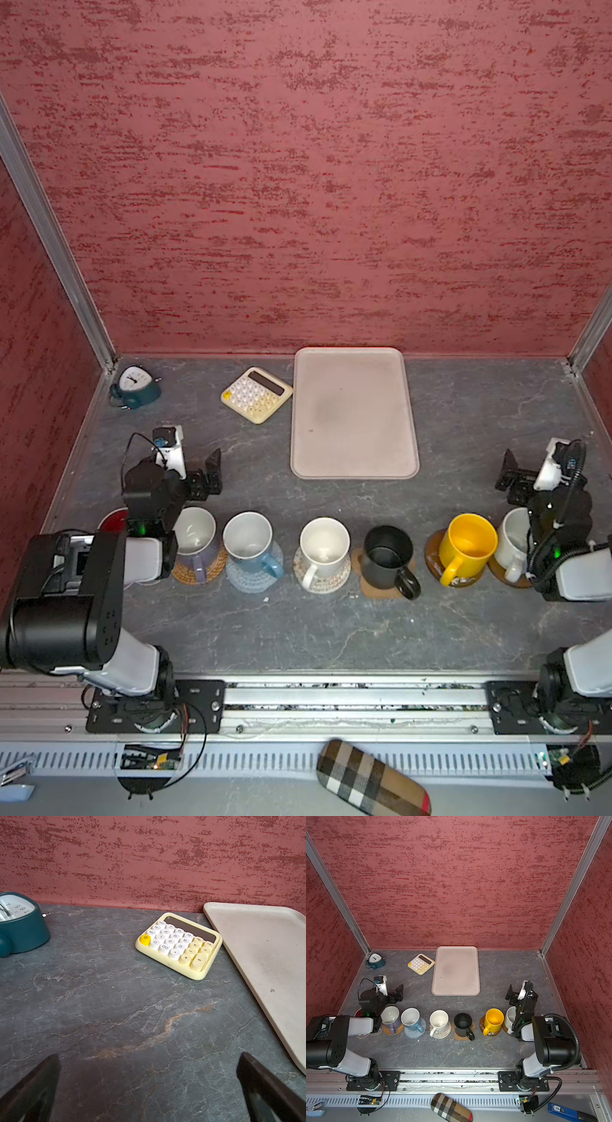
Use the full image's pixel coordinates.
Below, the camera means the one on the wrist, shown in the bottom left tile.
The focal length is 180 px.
Prompt: tcp to the clock @ column 10, row 924 along the approach axis, how far
Roughly is fine.
Response: ~7 in

Prompt: By how much, and which way, is the clock @ column 10, row 924 off to the side of the gripper? Roughly is fine.
Response: left: 7 in

